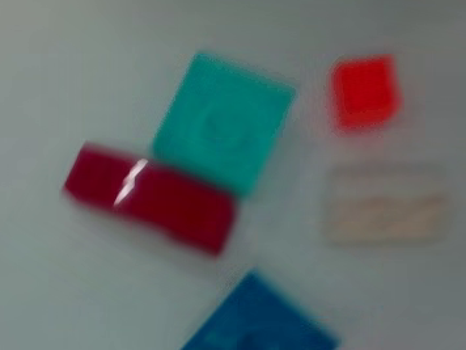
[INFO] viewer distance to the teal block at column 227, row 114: 22.8 centimeters
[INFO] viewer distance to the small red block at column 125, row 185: 22.6 centimeters
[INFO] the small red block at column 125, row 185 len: 4.9 centimeters
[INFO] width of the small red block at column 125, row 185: 1.6 centimeters
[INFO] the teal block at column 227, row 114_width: 3.1 centimeters
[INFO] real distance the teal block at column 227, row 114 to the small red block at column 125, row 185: 3.6 centimeters
